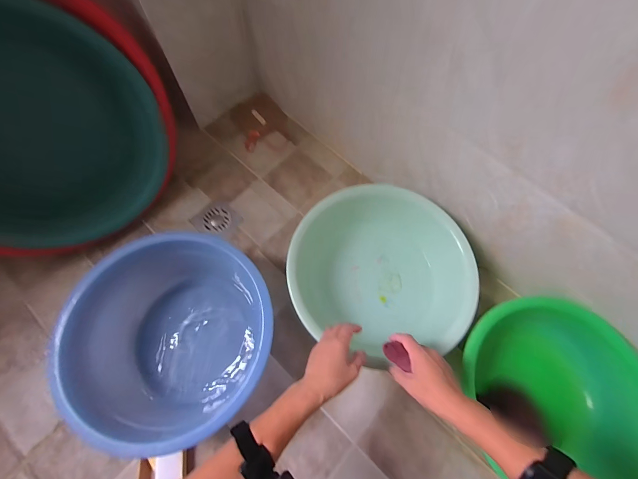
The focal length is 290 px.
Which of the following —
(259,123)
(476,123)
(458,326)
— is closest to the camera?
(476,123)

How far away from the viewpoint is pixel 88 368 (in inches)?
21.00

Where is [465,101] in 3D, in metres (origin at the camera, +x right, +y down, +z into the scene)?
(0.246, -0.230, 0.485)

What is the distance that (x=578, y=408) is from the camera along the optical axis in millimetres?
606

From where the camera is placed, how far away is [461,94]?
18.95 inches

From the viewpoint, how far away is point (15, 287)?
654 millimetres

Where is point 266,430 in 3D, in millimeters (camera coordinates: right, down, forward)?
(-65, 236, 357)

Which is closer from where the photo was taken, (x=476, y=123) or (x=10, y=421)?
(x=476, y=123)

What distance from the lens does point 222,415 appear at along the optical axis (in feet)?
1.516

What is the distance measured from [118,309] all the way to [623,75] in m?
0.856

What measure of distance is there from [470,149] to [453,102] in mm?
93

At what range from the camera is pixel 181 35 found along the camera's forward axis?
0.666 meters

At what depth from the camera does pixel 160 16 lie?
0.603 metres

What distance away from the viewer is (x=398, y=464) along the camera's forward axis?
57.9 cm

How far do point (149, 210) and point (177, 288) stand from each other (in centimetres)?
25.2

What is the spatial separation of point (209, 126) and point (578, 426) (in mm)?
1154

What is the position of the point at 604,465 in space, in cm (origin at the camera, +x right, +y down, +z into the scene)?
(54.7, 43.4, 55.5)

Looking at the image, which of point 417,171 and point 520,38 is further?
point 417,171

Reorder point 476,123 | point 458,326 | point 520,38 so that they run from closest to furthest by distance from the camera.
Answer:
1. point 520,38
2. point 476,123
3. point 458,326

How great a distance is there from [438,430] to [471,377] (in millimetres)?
156

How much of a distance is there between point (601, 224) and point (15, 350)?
115.2 centimetres

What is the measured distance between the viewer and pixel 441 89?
50.0 centimetres
